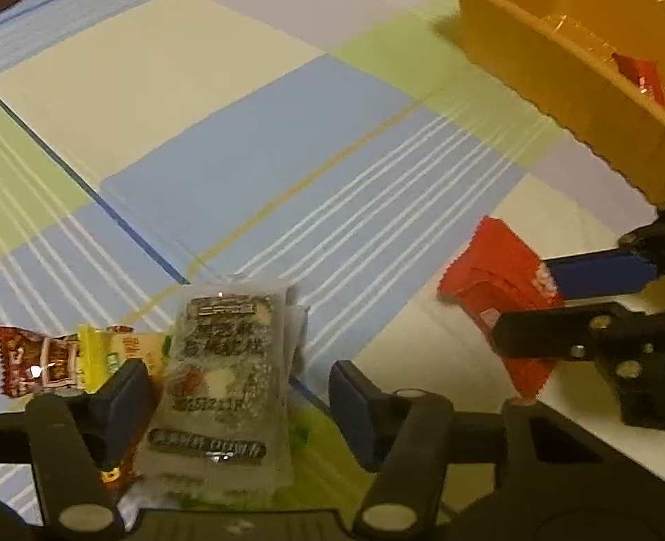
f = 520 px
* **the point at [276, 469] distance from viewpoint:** 144 mm
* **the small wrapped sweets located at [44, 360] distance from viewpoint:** 171 mm
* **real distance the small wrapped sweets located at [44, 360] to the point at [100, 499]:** 132 mm
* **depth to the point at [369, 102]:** 295 mm
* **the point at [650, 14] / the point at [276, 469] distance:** 445 mm
